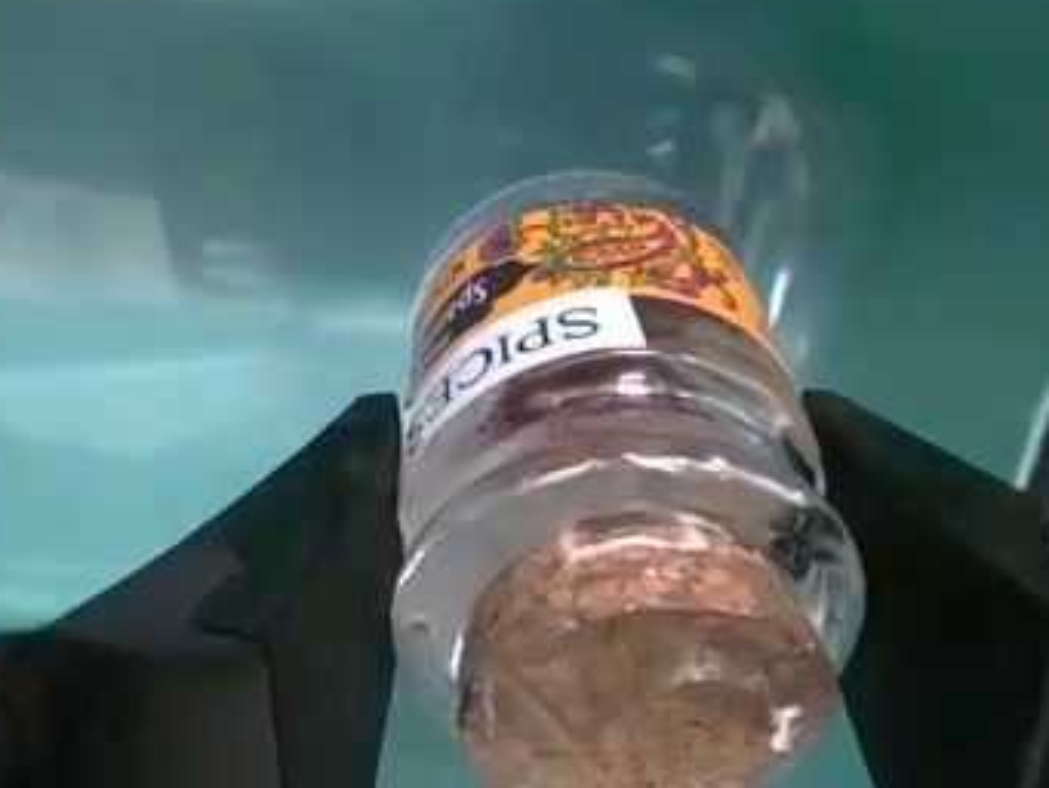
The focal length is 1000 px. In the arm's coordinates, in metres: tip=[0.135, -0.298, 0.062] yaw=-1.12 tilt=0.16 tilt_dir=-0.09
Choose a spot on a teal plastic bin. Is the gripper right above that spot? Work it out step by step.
Teal plastic bin: at (66, 170)
Going straight down, the gripper lands at: (610, 433)
Gap right in the image ≈ -0.078 m
Gap up in the image ≈ 0.022 m
Image right, in the arm's axes = (cos(yaw), sin(yaw)) = (cos(-1.12), sin(-1.12)) = (0.436, -0.900)
Image up, in the arm's axes = (-sin(yaw), cos(yaw)) = (0.900, 0.436)
Move = gap right × image right + gap up × image up = -0.078 × (0.436, -0.900) + 0.022 × (0.900, 0.436) = (-0.014, 0.080) m
Goal = tip + move = (0.135, -0.298) + (-0.014, 0.080) = (0.121, -0.218) m
Distance to move = √((-0.014)² + 0.080²) = 0.081 m
Lined up (within 0.02 m)? 0.081 ≥ 0.02, so no
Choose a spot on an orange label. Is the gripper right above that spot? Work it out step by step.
Orange label: at (638, 257)
Going straight down, the gripper lands at: (610, 433)
Gap right in the image ≈ 0.000 m
Gap up in the image ≈ 0.022 m
Image right, in the arm's axes = (cos(yaw), sin(yaw)) = (cos(-1.12), sin(-1.12)) = (0.436, -0.900)
Image up, in the arm's axes = (-sin(yaw), cos(yaw)) = (0.900, 0.436)
Move = gap right × image right + gap up × image up = 0.000 × (0.436, -0.900) + 0.022 × (0.900, 0.436) = (0.020, 0.010) m
Goal = tip + move = (0.135, -0.298) + (0.020, 0.010) = (0.155, -0.288) m
Distance to move = √(0.020² + 0.010²) = 0.022 m
Lined up (within 0.02 m)? 0.022 ≥ 0.02, so no
